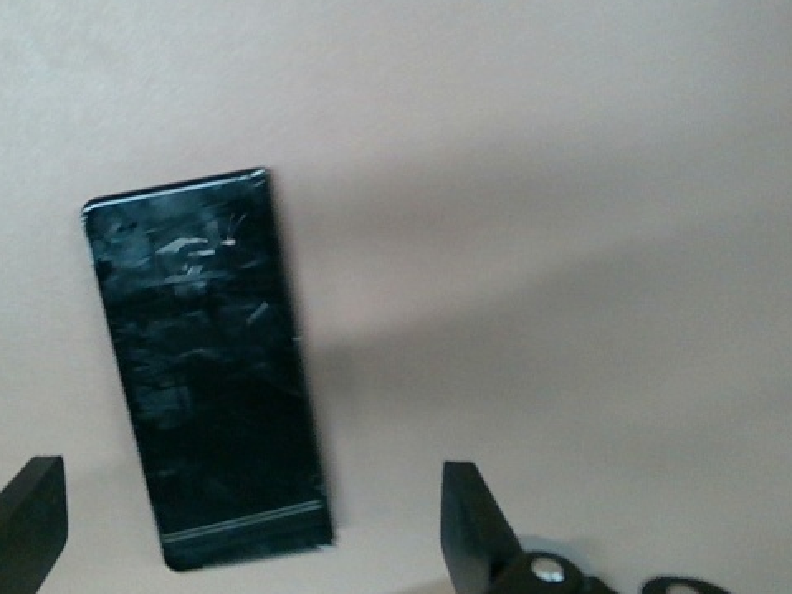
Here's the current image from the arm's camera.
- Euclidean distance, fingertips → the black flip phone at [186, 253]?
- about 10.0 centimetres
